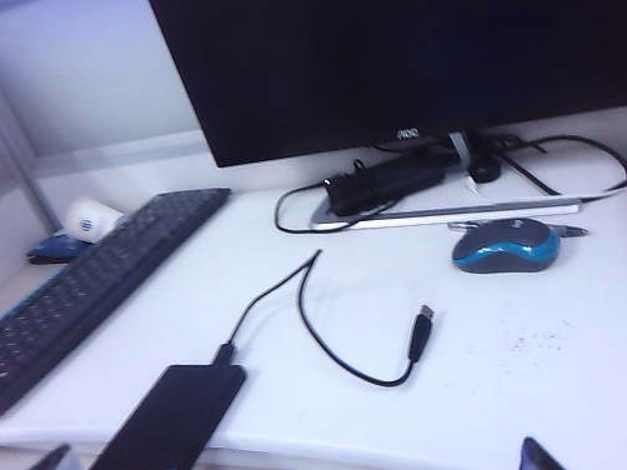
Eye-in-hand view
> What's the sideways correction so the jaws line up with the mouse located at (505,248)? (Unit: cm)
right: 13.4 cm
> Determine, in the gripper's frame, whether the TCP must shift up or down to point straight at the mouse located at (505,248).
down
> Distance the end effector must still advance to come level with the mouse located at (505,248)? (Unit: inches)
14.1 in
